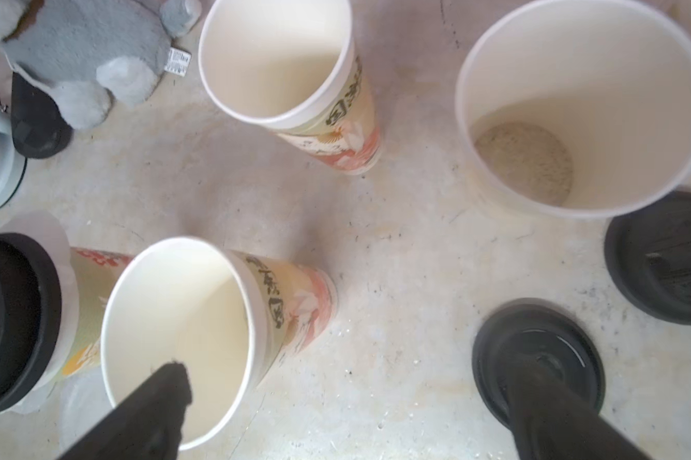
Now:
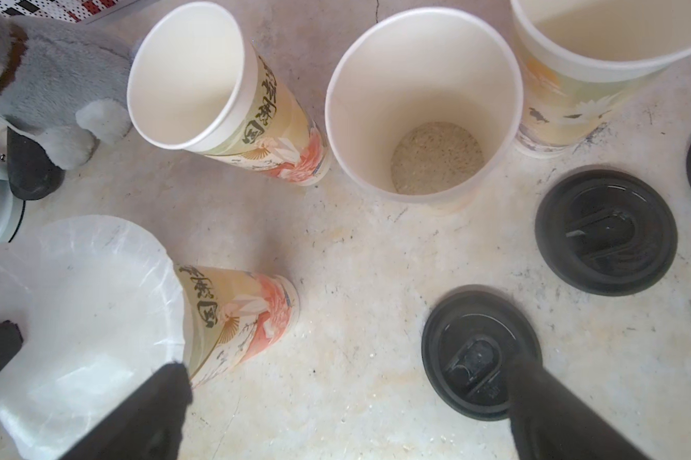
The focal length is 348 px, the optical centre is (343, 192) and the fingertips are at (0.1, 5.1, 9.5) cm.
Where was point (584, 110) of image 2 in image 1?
out of view
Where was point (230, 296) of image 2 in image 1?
[291, 292]
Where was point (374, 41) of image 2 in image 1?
[517, 22]
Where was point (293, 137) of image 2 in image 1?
[364, 122]
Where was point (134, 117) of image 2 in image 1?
[206, 80]
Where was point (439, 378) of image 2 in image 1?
[494, 393]
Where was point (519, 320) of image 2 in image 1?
[583, 340]
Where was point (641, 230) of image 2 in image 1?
out of view
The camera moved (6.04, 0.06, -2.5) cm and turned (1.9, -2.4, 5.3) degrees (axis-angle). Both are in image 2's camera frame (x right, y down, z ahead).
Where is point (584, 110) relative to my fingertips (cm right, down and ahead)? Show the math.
Same point in image 1: out of view, so can't triangulate
Estimated depth ≈ 18.4 cm
Right of the camera ≈ 12.7 cm
Down from the camera ≈ -4.0 cm
Offset = (right, down, depth) - fingertips = (12.7, -4.0, 18.4) - (0.1, 5.1, 9.5) = (12.6, -9.1, 8.9) cm
Would the fingertips close on that exact spot? no
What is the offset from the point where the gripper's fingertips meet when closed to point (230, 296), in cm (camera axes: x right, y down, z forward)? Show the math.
Same point in image 1: (291, 292)
Lens distortion: small
Without the rotation = (291, 292) rotated by (-1.9, 2.4, -5.3) degrees = (315, 308)
Shift in x = 315 - 230 = 85 px
Pixels from centre = 315 - 343 = -28 px
Depth = (focal length * move right - pixels from centre * move ahead) / shift = (348 * 6.04 - (-28) * (-2.5)) / 85 = (2101.92 - 70) / 85 = 2031.92 / 85 = 23.9 cm
Right of the camera ≈ -7.8 cm
Down from the camera ≈ 6.7 cm
Offset = (right, down, depth) - fingertips = (-7.8, 6.7, 23.9) - (0.1, 5.1, 9.5) = (-7.9, 1.6, 14.4) cm
Would the fingertips close on that exact spot? no
